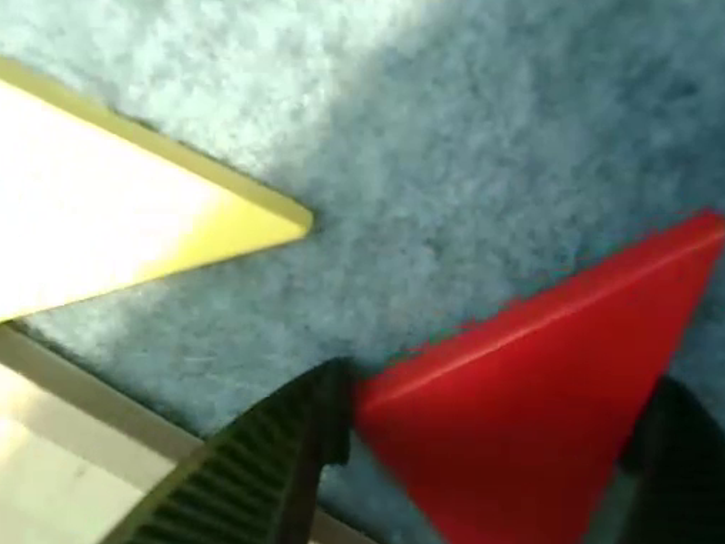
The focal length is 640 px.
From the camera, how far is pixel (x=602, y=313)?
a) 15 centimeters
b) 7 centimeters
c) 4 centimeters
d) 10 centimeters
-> d) 10 centimeters
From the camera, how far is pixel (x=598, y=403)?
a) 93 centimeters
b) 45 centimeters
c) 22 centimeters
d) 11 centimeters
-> d) 11 centimeters
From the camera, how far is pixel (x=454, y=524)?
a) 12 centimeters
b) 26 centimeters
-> a) 12 centimeters
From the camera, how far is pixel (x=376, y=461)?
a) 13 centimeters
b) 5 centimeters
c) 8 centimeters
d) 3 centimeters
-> a) 13 centimeters
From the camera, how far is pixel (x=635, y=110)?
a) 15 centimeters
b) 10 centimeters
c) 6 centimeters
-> b) 10 centimeters
